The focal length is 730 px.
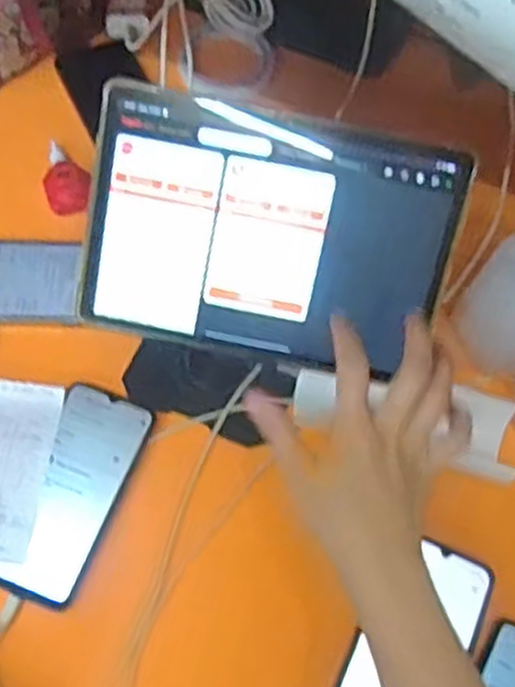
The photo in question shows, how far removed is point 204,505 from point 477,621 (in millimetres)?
214

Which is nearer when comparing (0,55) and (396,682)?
(396,682)

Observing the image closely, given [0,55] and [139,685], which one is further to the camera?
[0,55]

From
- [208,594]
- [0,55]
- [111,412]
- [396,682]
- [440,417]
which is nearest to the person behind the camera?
[396,682]

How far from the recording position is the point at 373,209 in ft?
1.703

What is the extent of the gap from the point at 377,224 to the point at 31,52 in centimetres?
40.1

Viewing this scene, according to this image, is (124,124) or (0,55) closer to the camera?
(124,124)

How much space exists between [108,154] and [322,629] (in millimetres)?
360

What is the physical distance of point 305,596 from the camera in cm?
50.4

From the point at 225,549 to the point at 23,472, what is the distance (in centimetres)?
16.1

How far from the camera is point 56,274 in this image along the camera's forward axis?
0.626 meters

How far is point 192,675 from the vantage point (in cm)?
48.3

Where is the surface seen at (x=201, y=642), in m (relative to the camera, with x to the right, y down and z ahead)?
(-0.039, 0.209, 0.492)

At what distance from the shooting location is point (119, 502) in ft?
1.748

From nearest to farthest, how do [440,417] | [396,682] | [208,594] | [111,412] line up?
1. [396,682]
2. [440,417]
3. [208,594]
4. [111,412]

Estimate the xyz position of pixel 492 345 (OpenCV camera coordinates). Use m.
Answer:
(0.188, 0.003, 0.601)

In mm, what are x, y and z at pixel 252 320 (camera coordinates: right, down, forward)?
(-5, -15, 535)

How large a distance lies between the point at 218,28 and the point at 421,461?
50.8cm

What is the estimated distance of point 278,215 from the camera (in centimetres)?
52.2

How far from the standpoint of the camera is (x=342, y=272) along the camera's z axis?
52.7cm

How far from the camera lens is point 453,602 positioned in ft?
1.729

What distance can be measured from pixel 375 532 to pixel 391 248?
21.2 cm

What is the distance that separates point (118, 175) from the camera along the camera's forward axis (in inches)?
20.38
